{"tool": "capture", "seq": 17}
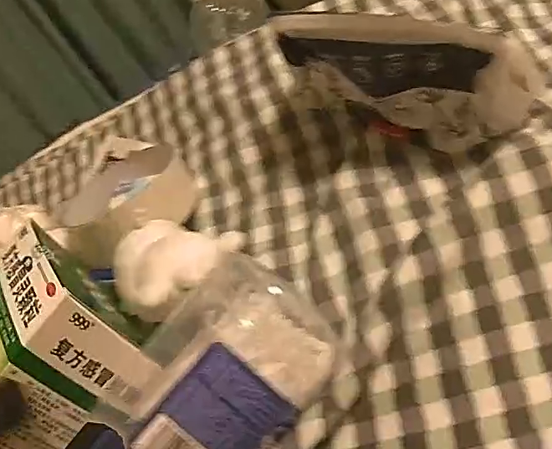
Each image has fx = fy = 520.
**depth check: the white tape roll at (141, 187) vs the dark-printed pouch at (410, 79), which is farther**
The more distant is the white tape roll.

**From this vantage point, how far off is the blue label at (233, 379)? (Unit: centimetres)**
Somewhere near 16.3 cm.

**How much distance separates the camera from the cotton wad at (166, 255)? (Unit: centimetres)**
Depth: 22.4 cm.

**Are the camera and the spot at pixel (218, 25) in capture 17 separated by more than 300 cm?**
No.

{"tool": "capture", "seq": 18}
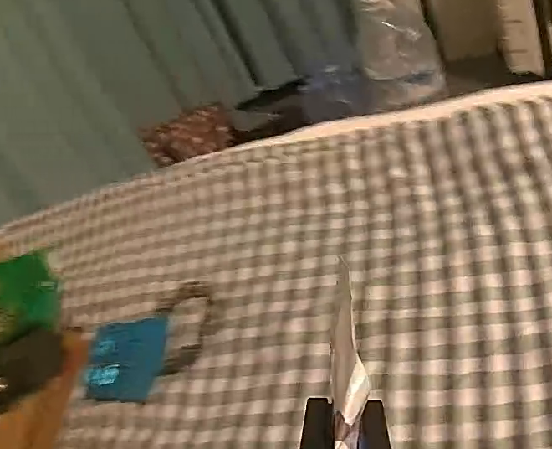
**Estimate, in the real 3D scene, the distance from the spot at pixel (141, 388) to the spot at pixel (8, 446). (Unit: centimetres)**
I get 11.9 cm.

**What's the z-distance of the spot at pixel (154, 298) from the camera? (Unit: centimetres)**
About 43.3 cm.

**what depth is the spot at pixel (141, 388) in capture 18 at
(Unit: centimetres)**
About 36.2 cm.

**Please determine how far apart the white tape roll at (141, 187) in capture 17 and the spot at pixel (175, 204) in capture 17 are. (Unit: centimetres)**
Around 2.2 cm, point to point.

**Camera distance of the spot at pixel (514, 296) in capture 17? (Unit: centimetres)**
About 17.0 cm.

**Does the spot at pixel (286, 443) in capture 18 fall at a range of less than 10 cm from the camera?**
No.

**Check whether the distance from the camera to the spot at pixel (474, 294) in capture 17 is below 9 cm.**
No.

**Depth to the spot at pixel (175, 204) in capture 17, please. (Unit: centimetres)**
28.2 cm, roughly.

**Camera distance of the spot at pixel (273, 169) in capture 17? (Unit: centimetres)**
Around 28.4 cm.

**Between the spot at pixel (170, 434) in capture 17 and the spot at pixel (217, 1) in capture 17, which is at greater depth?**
It's the spot at pixel (217, 1) in capture 17.

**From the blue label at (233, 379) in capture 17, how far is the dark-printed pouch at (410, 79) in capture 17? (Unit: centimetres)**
approx 14.4 cm

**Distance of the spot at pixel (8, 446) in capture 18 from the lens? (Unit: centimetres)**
32.9 cm from the camera.

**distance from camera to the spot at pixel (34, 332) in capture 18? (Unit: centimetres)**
Maybe 20.1 cm.

